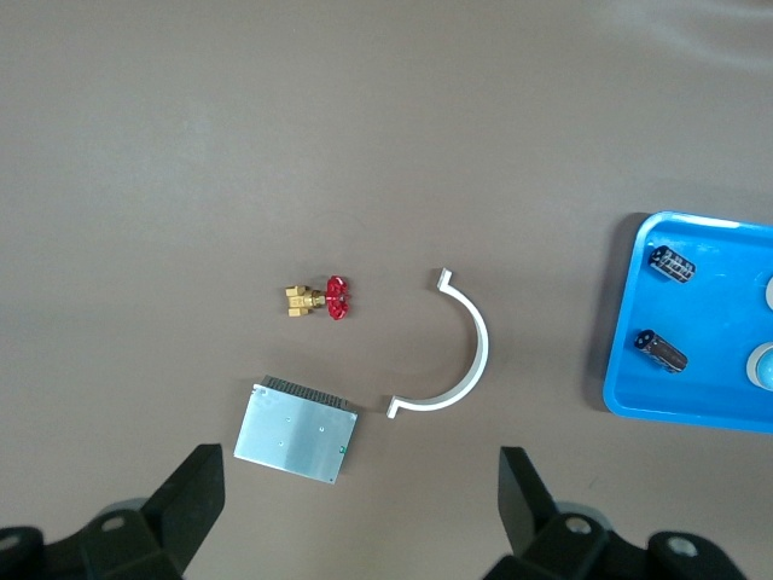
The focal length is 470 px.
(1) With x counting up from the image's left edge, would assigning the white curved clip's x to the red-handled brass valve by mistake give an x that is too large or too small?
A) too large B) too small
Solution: A)
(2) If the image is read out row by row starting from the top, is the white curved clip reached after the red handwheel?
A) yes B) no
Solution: A)
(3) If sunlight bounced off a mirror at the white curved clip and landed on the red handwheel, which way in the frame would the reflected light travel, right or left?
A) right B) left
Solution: B)
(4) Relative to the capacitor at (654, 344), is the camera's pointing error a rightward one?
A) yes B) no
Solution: B)
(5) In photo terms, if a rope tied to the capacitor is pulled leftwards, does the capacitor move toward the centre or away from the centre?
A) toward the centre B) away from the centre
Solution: A)
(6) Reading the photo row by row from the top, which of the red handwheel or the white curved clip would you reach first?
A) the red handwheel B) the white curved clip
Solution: A)
